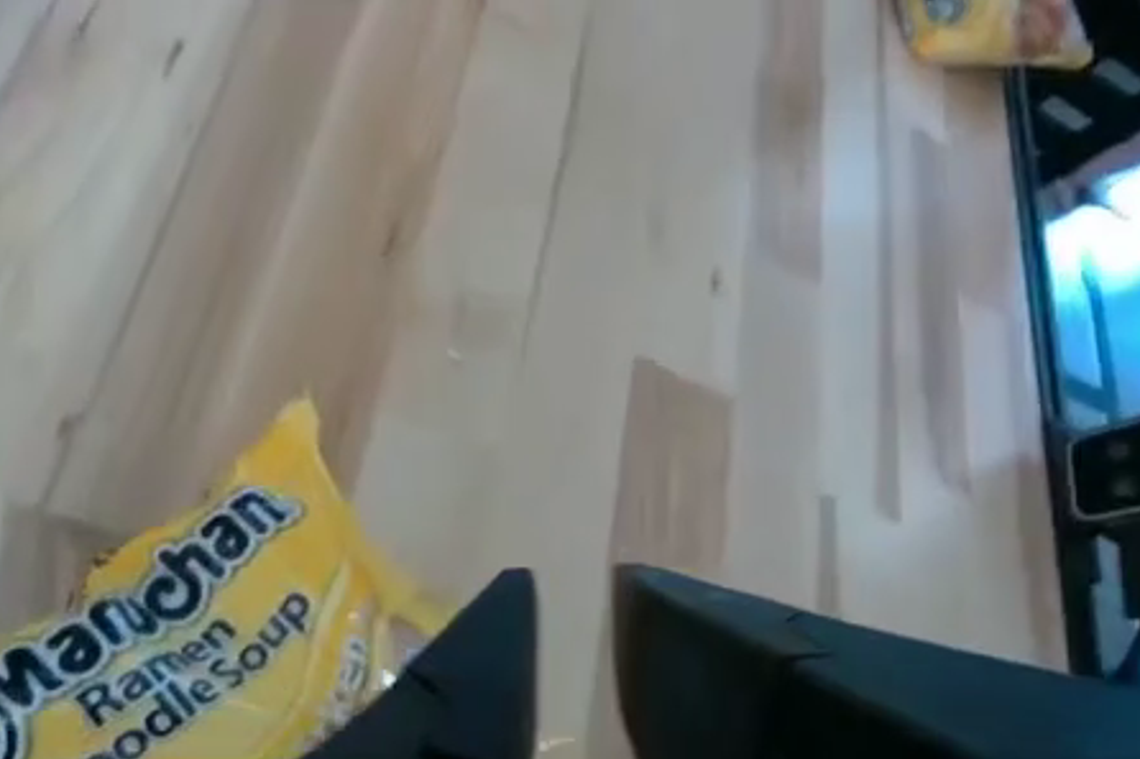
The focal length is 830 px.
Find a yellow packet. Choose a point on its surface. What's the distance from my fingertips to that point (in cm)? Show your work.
Where the fingertips would meet: pixel (572, 607), depth: about 11.0 cm
Yellow packet: pixel (985, 37), depth: about 46.4 cm
Ahead = object depth - fingertip depth = 46.4 - 11.0 = 35.4 cm
Right of the fingertips: about 26.8 cm
Down from the fingertips: about -26.1 cm
Distance = sqrt(ahead^2 + right^2 + down^2) = sqrt(35.4^2 + 26.8^2 + (-26.1)^2) = 51.5 cm
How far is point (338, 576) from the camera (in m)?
0.23
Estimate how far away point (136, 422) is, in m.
0.22
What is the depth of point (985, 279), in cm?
43.2
